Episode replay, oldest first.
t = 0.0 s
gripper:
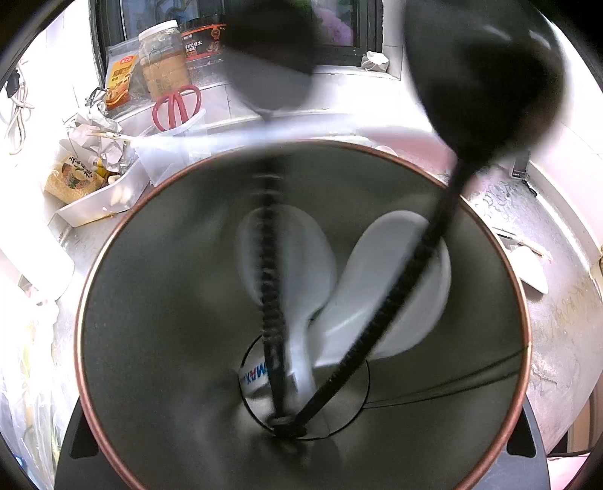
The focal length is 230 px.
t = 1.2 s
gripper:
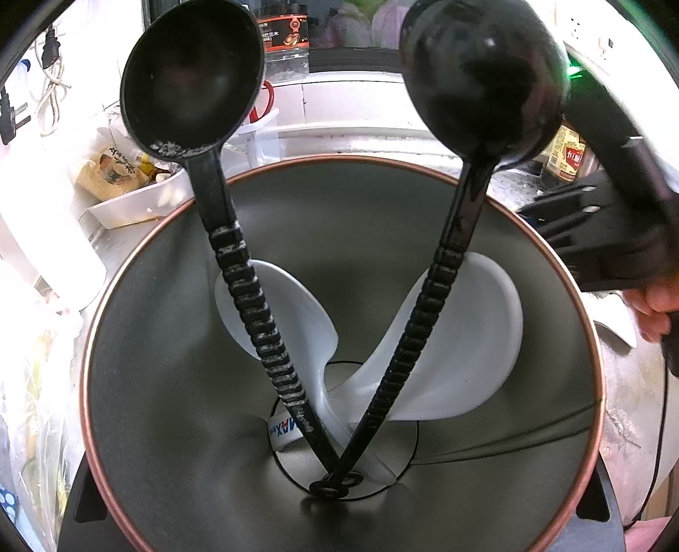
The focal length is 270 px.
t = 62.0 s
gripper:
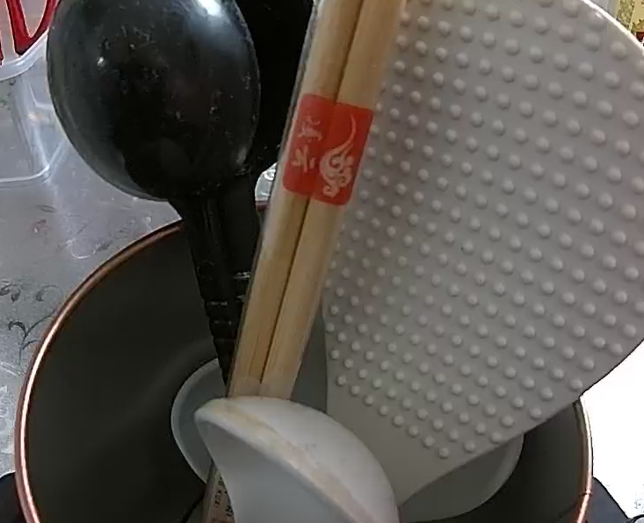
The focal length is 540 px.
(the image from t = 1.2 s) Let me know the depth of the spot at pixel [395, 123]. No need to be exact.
35 centimetres from the camera.
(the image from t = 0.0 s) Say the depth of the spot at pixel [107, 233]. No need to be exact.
25 centimetres from the camera.
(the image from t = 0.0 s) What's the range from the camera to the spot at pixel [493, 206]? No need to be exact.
It's about 26 centimetres away.
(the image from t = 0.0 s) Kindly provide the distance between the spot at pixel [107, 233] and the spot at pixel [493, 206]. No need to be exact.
Estimated: 58 centimetres.
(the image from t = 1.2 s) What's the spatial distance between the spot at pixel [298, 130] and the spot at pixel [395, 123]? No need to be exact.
I'd say 14 centimetres.
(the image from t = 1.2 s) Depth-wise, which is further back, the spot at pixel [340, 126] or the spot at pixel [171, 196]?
I think the spot at pixel [340, 126].
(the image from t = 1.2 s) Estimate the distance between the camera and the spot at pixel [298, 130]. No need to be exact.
It's about 35 centimetres away.
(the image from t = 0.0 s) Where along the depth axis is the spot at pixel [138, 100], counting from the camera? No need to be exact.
Estimated at 27 centimetres.
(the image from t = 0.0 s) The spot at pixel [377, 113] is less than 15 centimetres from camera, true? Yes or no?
No
